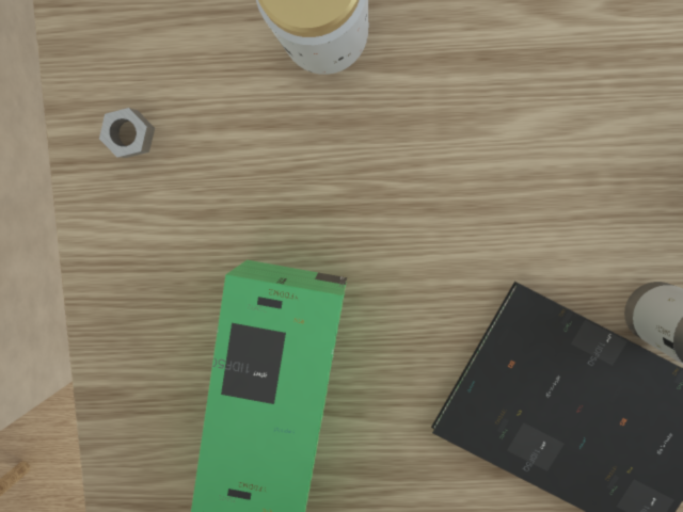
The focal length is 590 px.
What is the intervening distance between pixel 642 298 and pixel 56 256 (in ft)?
3.093

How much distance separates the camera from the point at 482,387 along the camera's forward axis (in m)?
0.448

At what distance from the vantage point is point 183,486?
484 mm

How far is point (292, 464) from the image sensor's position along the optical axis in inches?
15.85

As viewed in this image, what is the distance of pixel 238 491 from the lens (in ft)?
1.336

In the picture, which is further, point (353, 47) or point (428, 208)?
point (428, 208)

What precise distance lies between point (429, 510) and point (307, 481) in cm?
13.0

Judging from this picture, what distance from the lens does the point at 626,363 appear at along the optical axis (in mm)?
440

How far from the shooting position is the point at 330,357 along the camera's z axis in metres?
0.391

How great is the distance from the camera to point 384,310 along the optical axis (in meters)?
0.455

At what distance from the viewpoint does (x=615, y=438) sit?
0.448 metres

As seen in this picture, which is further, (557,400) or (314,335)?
(557,400)

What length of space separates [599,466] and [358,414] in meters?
0.190

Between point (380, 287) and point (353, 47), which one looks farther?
point (380, 287)

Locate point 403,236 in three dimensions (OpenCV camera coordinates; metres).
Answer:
(0.048, -0.015, 0.446)

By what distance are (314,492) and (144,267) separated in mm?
228

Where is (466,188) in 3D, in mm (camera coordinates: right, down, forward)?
(94, -51, 439)
